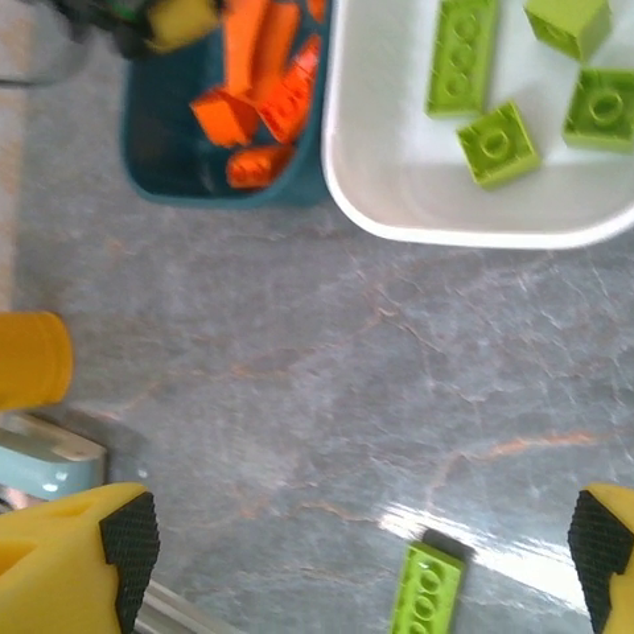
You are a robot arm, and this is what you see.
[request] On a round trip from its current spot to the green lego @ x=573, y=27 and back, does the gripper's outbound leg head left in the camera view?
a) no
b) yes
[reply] a
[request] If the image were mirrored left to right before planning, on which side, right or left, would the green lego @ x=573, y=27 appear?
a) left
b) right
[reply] a
